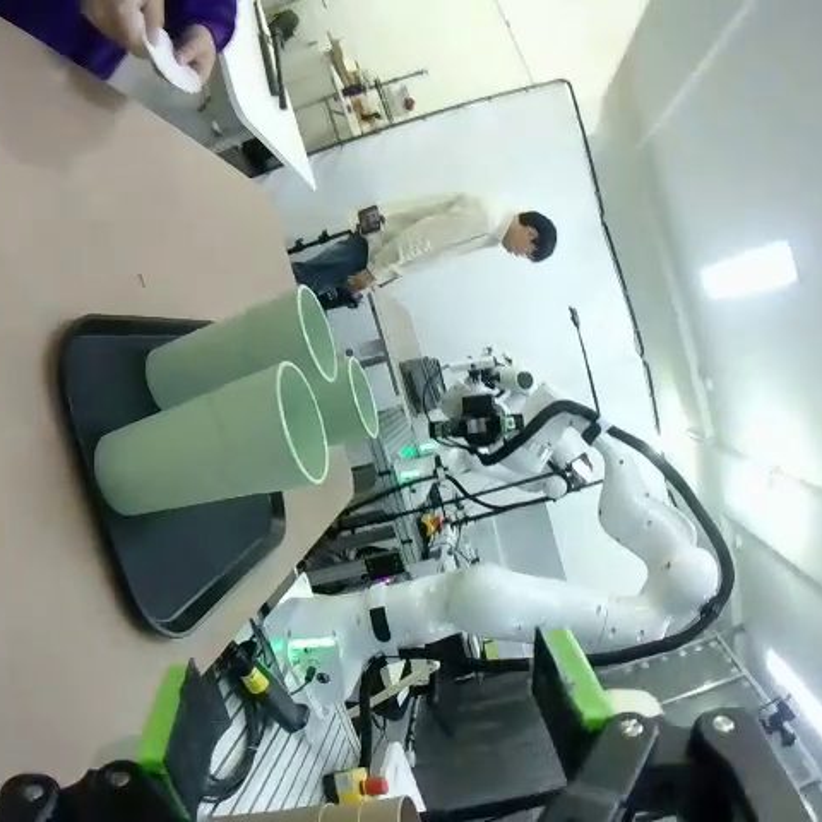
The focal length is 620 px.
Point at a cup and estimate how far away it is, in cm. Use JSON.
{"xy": [245, 437], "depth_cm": 38.3}
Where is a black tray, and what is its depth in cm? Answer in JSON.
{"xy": [177, 560], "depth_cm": 49.3}
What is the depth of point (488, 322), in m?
2.980
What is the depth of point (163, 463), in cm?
39.9
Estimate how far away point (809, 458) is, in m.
2.739
